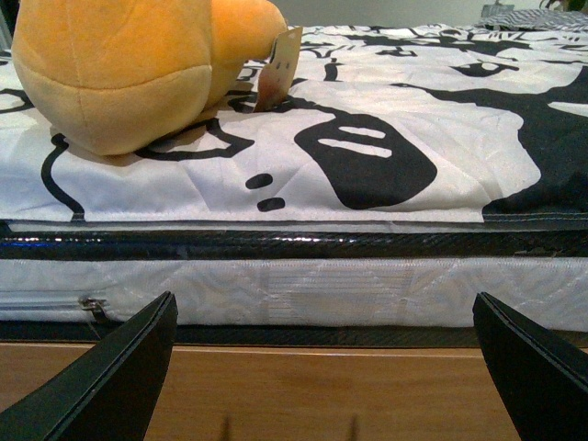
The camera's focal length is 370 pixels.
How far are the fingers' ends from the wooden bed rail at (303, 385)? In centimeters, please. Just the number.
15.2
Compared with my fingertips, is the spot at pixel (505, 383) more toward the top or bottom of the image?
bottom
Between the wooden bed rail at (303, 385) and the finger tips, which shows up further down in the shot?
the wooden bed rail at (303, 385)
